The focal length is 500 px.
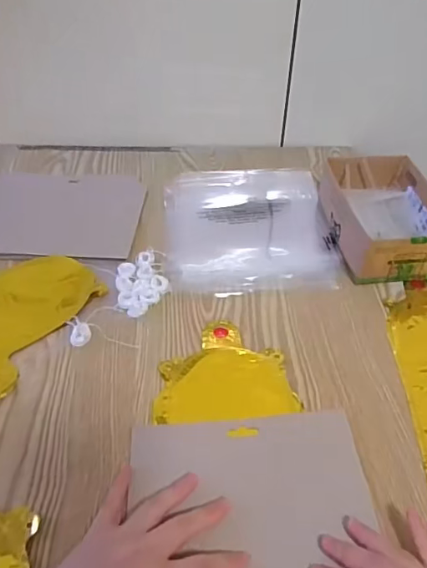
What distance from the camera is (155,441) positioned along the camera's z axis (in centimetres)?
44.6

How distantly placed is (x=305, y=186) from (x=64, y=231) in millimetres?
349

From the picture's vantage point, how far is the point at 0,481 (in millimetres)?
426

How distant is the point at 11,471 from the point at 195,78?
0.58 metres

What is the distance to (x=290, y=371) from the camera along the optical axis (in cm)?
50.2

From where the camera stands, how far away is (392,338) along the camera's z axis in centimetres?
53.0

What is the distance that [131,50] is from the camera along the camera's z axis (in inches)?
28.44

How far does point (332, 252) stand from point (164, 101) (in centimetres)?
37.4

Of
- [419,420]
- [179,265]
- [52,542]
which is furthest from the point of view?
[179,265]

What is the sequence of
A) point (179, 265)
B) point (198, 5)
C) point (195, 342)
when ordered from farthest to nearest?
1. point (198, 5)
2. point (179, 265)
3. point (195, 342)

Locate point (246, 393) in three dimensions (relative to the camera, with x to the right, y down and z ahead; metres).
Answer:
(0.032, 0.103, 0.483)

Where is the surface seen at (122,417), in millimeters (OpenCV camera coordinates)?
(-80, 117, 465)

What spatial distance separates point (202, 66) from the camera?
28.95 inches

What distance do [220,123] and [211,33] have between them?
140 millimetres

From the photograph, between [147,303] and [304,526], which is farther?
[147,303]

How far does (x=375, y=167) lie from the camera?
0.68 m

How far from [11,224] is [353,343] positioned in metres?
0.46

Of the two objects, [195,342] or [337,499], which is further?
[195,342]

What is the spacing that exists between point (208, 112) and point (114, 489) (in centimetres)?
57.8

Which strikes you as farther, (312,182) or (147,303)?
(312,182)

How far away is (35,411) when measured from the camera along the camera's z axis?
47.0cm

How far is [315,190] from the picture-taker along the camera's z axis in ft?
2.36

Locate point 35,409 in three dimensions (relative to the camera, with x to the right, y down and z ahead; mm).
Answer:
(-158, 111, 471)
